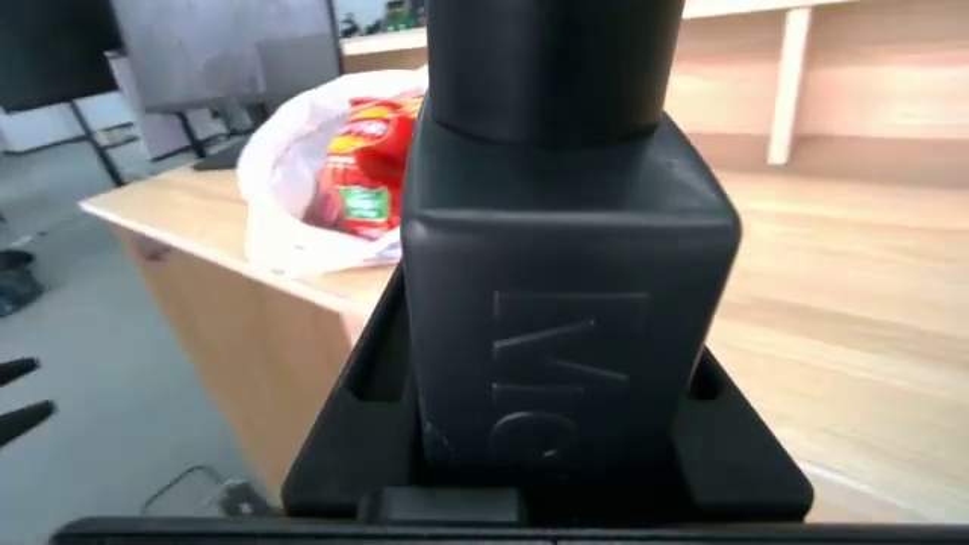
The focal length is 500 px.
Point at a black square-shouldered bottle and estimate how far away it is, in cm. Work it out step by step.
Pixel: (570, 229)
Opposite edges: (403, 242), (738, 242)
Apparent size = 738 - 403 = 335 px
Actual size: about 3.5 cm
Distance = focal length * actual size / apparent size = 500 * 3.5 / 335 = 5.2 cm
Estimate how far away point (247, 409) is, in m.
1.315
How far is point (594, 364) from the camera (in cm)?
6.1
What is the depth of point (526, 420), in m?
0.067
